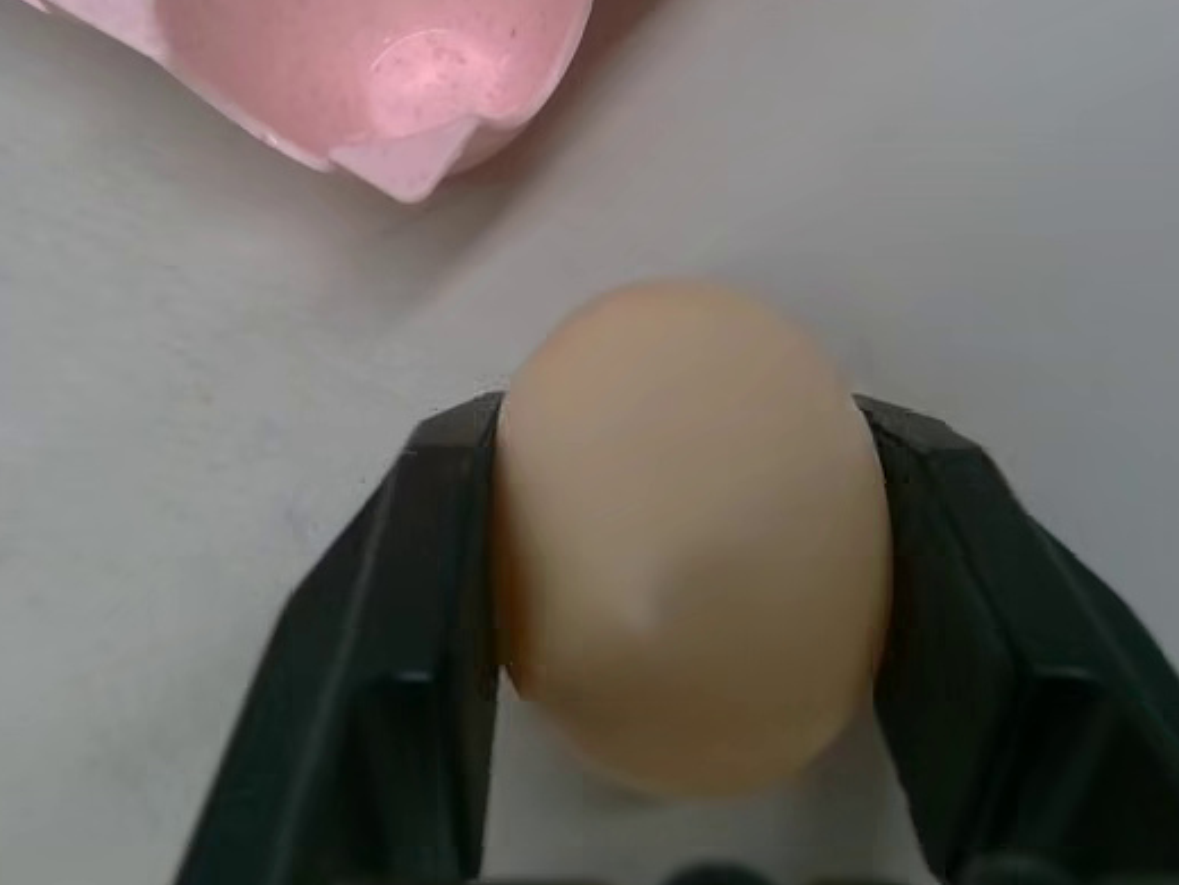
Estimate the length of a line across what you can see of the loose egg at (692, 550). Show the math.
Actual size: about 4.7 cm
Endpoints: (692, 282), (692, 795)
Size in pixels = 795 - 282 = 513 px
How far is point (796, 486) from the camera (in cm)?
7.5
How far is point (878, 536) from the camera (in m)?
0.078
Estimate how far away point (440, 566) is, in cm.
6.8
